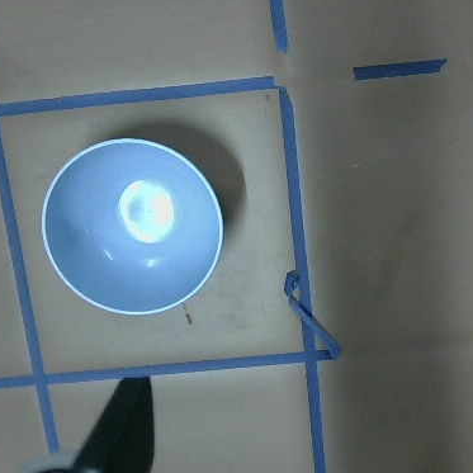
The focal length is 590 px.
tcp to the blue bowl at column 129, row 213 along the approach axis, how far
Report lengths in millimetres.
333 millimeters.
Is the blue bowl at column 129, row 213 left or right of the gripper, and by how much? Report lengths in millimetres.
Left 147 millimeters.
